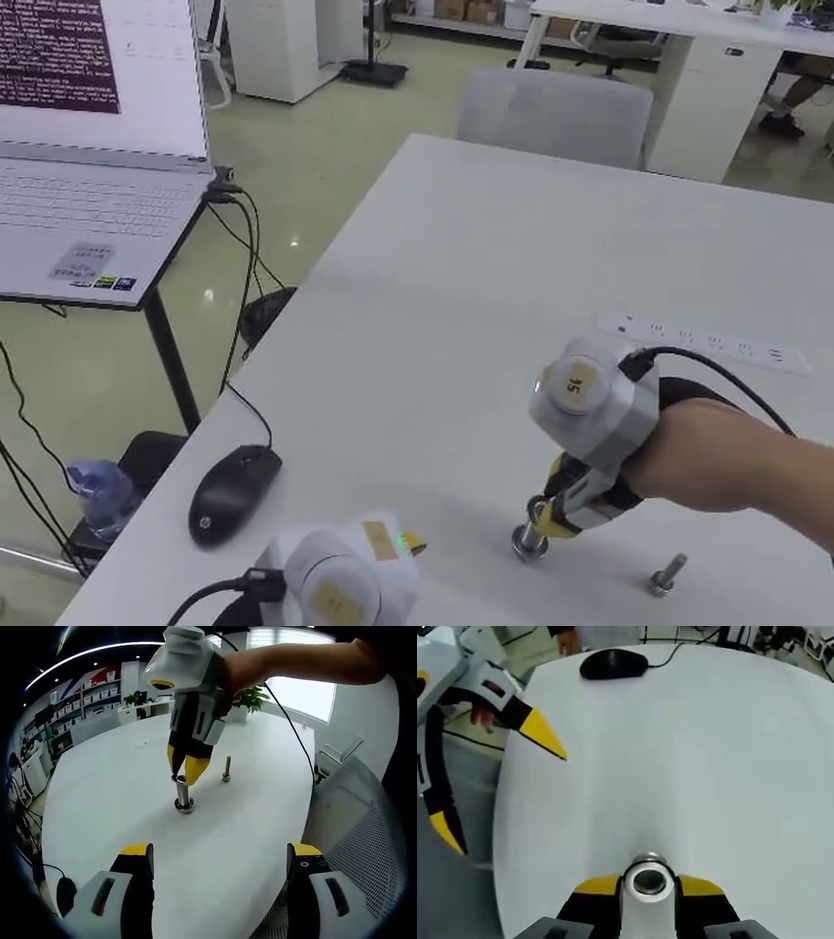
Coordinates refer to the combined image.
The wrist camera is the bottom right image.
dist pixel (537, 771) to pixel (635, 915)? Tell me briefly. -> Taking depth into account, pixel (537, 771) and pixel (635, 915) are 20.8cm apart.
For this image, determine the depth of the large washer at (648, 881). Tell me briefly. -> In camera coordinates, the large washer at (648, 881) has a depth of 12.8cm.
Quick check: how far is pixel (497, 868) from the large washer at (648, 881)? Tell me briefly. -> distance from pixel (497, 868) to the large washer at (648, 881) is roughly 20.9cm
